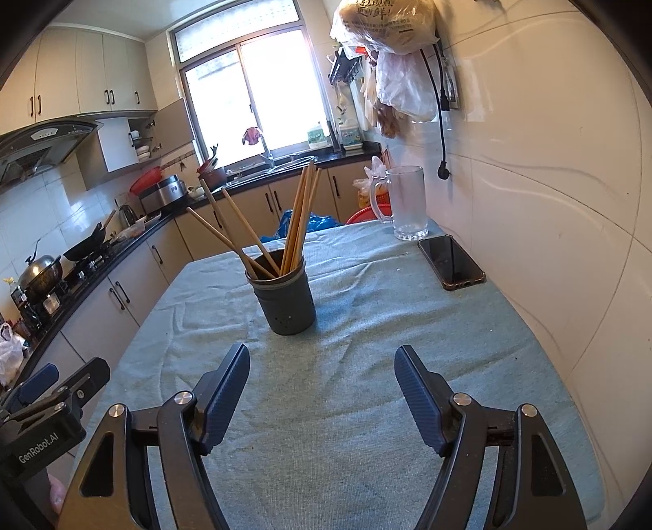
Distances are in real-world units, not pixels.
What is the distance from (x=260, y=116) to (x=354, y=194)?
1095mm

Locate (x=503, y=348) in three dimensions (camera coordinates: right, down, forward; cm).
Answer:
(22.5, 8.3, 24.2)

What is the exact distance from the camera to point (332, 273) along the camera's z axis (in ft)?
1.54

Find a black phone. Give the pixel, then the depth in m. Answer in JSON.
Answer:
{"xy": [450, 261], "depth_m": 0.402}

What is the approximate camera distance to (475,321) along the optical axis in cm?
29.1

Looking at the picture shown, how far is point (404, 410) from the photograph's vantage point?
0.733 ft

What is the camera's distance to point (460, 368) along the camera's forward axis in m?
0.24

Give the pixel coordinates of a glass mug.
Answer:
[403,203]

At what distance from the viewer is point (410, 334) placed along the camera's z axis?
30.8cm

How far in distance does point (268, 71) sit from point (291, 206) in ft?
4.16

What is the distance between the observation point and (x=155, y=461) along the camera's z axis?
0.20m

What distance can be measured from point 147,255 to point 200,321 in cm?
110.0

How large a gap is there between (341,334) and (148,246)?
1.38 m

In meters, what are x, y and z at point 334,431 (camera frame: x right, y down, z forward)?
(0.013, 0.153, 0.222)

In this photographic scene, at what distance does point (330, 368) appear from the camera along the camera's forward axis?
293 millimetres

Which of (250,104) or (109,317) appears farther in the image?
(250,104)

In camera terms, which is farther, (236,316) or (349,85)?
(349,85)

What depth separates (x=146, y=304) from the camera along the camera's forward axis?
1123 mm

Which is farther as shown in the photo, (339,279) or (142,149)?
(142,149)
